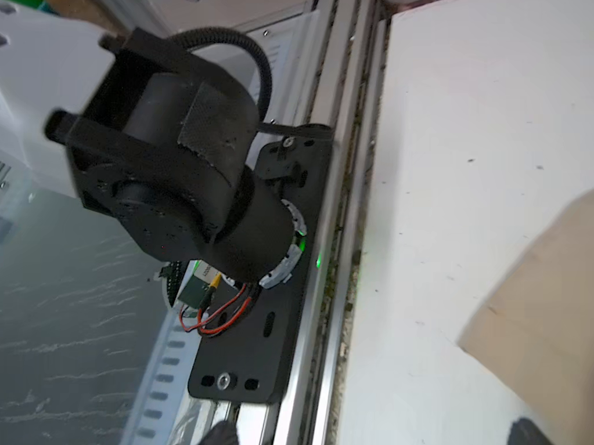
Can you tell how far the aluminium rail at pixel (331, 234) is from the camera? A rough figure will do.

12 in.

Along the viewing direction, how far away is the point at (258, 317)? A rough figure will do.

11 in.

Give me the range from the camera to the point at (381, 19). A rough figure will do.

16 in.

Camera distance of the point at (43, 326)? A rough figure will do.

16 in.

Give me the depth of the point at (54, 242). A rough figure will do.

19 in.

